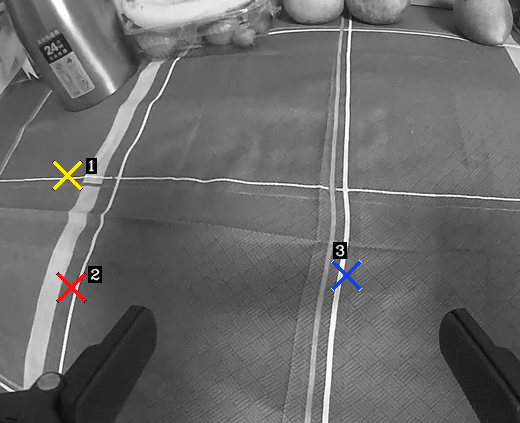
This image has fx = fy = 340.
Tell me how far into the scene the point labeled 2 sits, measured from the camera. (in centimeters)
Approximately 24.9 cm.
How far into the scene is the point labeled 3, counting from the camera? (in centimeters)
Around 20.9 cm.
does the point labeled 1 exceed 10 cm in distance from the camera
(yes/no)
Yes.
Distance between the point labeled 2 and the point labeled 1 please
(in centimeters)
It comes to 12.9 cm.
